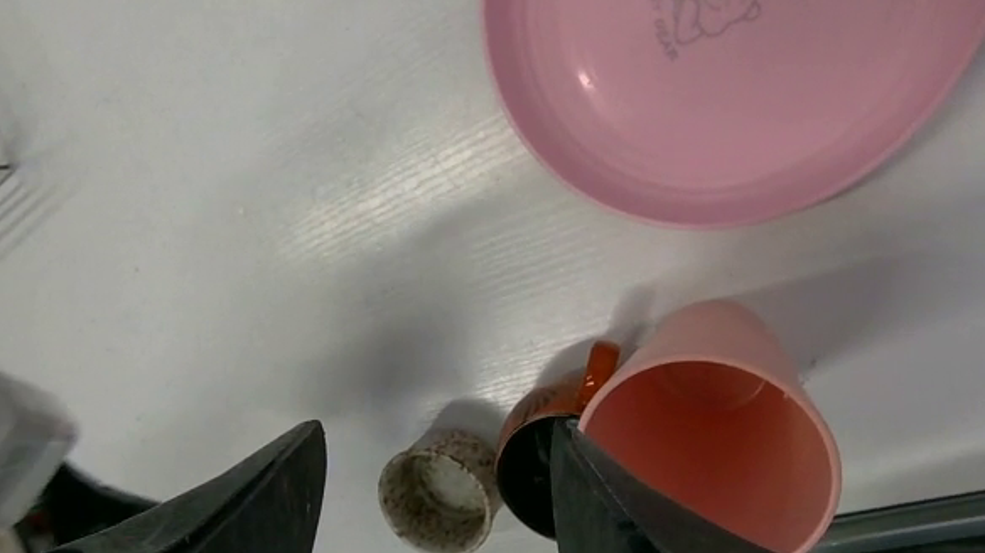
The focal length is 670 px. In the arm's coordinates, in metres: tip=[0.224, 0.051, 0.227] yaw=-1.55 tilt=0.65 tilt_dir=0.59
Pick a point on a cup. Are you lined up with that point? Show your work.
Cup: pixel (705, 415)
Where the gripper would land if lowered straight down: (613, 260)
Offset right in the picture ≈ 0.055 m
Offset up in the picture ≈ -0.072 m
Picture right, in the arm's axes = (cos(yaw), sin(yaw)) = (cos(-1.55), sin(-1.55)) = (0.021, -1.000)
Picture up, in the arm's axes = (-sin(yaw), cos(yaw)) = (1.000, 0.021)
Move = offset right × picture right + offset up × picture up = 0.055 × (0.021, -1.000) + (-0.072) × (1.000, 0.021) = (-0.071, -0.057) m
Goal = tip + move = (0.224, 0.051) + (-0.071, -0.057) = (0.153, -0.006) m
Distance to move = √((-0.071)² + (-0.057)²) = 0.091 m
Lined up (within 0.02 m)? 0.091 ≥ 0.02, so no
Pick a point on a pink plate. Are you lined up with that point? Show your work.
Pink plate: pixel (705, 91)
Where the gripper would land if lowered straight down: (613, 260)
Offset right in the picture ≈ 0.037 m
Offset up in the picture ≈ 0.081 m
Picture right, in the arm's axes = (cos(yaw), sin(yaw)) = (cos(-1.55), sin(-1.55)) = (0.021, -1.000)
Picture up, in the arm's axes = (-sin(yaw), cos(yaw)) = (1.000, 0.021)
Move = offset right × picture right + offset up × picture up = 0.037 × (0.021, -1.000) + 0.081 × (1.000, 0.021) = (0.082, -0.035) m
Goal = tip + move = (0.224, 0.051) + (0.082, -0.035) = (0.306, 0.016) m
Distance to move = √(0.082² + (-0.035)²) = 0.089 m
Lined up (within 0.02 m)? 0.089 ≥ 0.02, so no
